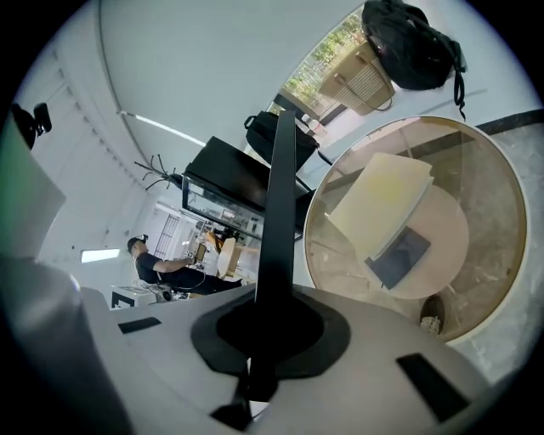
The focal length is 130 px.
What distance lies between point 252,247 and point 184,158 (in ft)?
6.66

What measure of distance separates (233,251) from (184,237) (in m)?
3.92

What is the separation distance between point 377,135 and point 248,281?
1967 millimetres

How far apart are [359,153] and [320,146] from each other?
0.44 m

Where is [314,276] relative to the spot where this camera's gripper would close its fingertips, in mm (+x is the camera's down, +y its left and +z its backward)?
(127, -142, -280)

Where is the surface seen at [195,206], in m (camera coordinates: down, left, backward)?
(-0.132, 0.669, -1.022)

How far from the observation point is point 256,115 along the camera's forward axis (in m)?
0.80

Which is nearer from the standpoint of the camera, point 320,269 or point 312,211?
point 320,269

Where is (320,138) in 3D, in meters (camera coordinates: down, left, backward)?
(-0.583, -0.339, -0.777)

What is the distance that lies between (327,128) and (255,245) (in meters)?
2.28

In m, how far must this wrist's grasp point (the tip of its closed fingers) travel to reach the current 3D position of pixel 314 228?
0.42

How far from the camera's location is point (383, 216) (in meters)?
0.21

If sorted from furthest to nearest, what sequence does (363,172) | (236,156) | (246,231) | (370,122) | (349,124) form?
(246,231), (236,156), (349,124), (370,122), (363,172)

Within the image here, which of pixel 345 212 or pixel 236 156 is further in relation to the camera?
pixel 236 156

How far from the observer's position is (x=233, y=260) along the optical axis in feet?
5.08

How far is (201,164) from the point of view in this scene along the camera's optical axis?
2.627 feet

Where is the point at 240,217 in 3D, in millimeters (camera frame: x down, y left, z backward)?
(-34, 276, -1075)

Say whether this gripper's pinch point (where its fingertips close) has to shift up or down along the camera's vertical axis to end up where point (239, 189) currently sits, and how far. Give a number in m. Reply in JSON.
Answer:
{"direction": "up", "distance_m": 0.291}

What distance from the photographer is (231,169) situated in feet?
3.00

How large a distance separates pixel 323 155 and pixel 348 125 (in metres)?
0.25

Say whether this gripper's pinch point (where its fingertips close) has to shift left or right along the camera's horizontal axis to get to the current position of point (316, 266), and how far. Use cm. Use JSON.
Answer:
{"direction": "right", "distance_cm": 15.7}

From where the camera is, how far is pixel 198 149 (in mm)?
1392

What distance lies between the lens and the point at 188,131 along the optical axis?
1.12 metres

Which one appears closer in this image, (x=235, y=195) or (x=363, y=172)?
(x=363, y=172)

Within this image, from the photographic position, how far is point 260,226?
3.742 ft

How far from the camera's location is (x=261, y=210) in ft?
3.20

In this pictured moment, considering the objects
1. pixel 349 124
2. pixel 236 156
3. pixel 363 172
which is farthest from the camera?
pixel 236 156
